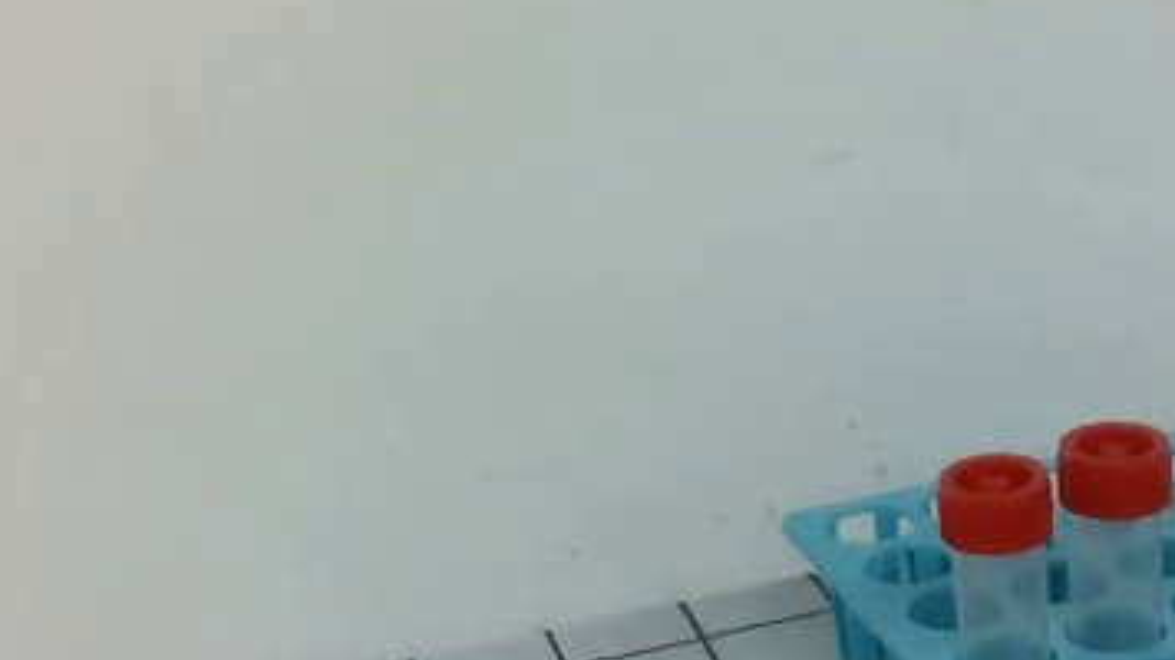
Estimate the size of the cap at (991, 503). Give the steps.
True span ≈ 2.9 cm
Opposite edges: (939, 503), (1051, 503)
Span in pixels = 1051 − 939 = 112 px
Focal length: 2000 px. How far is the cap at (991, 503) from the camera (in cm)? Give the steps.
Distance = focal length × true span / span in pixels = 2000 × 2.9 / 112 = 51.8 cm
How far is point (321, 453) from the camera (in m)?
0.656
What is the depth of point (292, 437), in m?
0.651
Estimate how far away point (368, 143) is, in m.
0.623
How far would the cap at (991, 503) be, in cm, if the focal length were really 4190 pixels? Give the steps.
Distance = focal length × true span / span in pixels = 4190 × 2.9 / 112 = 108.5 cm
